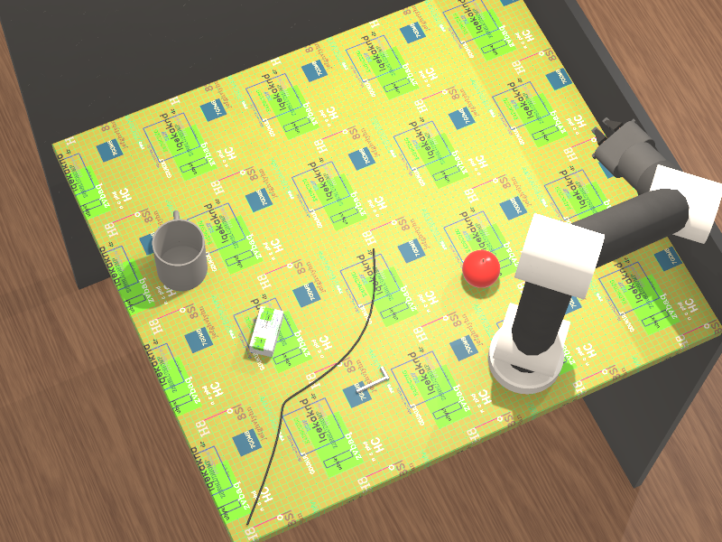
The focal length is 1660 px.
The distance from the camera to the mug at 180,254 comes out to 3.01 meters.
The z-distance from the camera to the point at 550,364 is 2.82 meters.
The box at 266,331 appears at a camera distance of 2.92 meters.
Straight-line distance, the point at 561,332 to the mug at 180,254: 0.71 meters.
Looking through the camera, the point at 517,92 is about 3.18 meters away.
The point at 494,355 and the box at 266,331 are 0.40 meters apart.
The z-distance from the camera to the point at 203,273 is 2.97 meters.
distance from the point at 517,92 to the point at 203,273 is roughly 0.71 meters
